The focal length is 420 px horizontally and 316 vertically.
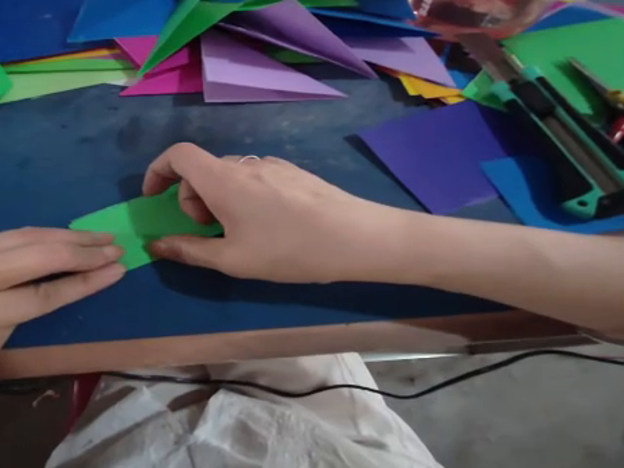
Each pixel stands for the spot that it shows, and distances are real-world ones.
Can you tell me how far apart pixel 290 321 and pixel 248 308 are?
2.3 centimetres

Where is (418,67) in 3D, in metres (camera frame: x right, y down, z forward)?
(0.074, -0.161, 0.317)

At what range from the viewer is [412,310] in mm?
242

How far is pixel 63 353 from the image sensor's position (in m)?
0.197

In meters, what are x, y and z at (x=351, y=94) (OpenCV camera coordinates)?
(0.027, -0.134, 0.309)

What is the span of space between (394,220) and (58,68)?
0.298m

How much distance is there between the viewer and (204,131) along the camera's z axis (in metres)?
0.276

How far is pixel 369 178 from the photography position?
277mm

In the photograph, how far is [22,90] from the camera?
0.269 meters

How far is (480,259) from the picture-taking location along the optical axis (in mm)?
178

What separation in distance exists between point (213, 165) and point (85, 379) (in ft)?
1.733

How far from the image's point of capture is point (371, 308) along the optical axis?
239mm

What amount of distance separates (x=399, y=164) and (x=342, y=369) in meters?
0.305

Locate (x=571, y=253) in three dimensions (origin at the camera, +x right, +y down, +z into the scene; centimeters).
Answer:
(9.0, 0.8, 18.4)

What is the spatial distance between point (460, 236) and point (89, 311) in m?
0.177

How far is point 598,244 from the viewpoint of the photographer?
7.47 inches

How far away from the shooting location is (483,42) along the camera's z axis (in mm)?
320
